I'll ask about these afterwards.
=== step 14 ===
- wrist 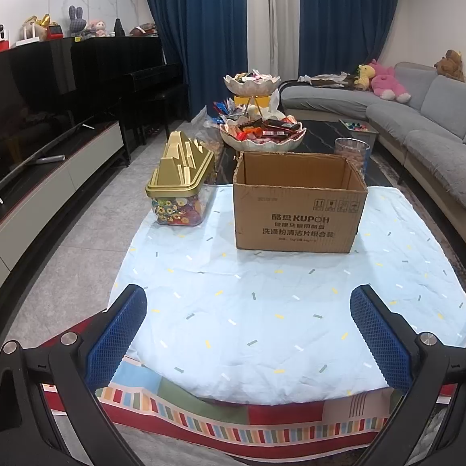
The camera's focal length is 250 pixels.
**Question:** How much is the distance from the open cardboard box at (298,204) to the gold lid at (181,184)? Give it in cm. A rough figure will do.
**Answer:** ~25 cm.

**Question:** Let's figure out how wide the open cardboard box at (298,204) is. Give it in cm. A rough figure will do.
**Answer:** ~23 cm.

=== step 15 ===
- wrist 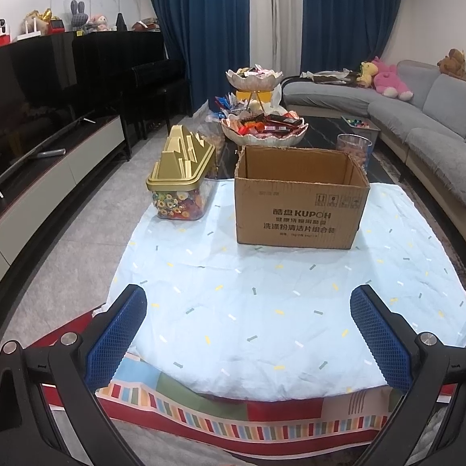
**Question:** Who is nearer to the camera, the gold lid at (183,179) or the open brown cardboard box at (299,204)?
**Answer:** The open brown cardboard box.

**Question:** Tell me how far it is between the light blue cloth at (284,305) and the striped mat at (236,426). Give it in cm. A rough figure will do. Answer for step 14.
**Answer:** ~22 cm.

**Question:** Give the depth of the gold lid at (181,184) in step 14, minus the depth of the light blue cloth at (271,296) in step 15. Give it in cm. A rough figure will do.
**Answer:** 11 cm.

